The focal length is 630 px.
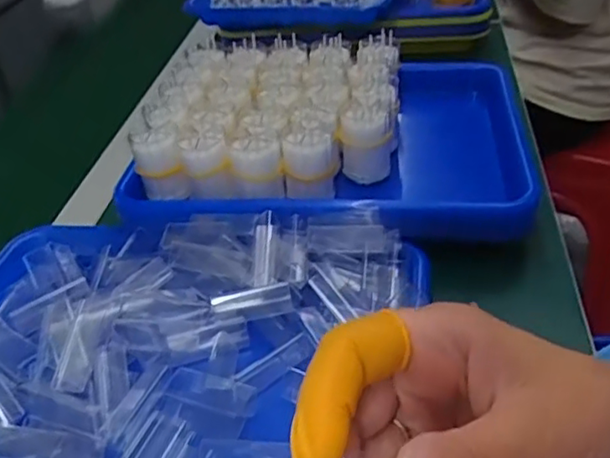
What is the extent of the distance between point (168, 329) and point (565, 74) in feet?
2.951

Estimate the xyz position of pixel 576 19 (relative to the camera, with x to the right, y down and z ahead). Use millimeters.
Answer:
(431, -332, 997)

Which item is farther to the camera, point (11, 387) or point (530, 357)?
point (11, 387)

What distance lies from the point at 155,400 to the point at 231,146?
0.197 meters

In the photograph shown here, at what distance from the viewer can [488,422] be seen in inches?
7.18

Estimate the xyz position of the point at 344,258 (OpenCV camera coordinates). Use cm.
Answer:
(2.9, 2.1, 45.3)

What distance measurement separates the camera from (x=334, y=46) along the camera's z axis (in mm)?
618

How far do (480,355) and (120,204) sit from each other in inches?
14.52

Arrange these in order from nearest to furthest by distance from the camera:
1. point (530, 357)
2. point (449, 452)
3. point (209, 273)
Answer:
point (449, 452)
point (530, 357)
point (209, 273)

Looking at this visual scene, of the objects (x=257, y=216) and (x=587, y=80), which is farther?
(x=587, y=80)

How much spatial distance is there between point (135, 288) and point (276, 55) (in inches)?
11.44

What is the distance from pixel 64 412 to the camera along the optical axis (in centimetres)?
35.9

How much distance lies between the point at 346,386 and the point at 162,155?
1.175ft

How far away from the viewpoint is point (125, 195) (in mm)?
505

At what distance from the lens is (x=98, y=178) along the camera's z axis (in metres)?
0.834

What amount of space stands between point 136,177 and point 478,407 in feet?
1.276

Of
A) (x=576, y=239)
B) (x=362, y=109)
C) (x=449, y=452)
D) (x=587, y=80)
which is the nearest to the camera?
(x=449, y=452)

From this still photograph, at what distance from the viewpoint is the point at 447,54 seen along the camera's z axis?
80.9 cm

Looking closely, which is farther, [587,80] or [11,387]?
[587,80]

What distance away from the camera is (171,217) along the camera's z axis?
1.595 feet

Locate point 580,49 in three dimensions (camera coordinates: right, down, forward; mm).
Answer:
(456, -298, 1041)

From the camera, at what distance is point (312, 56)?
611 millimetres

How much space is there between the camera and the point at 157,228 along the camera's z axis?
49.1 cm
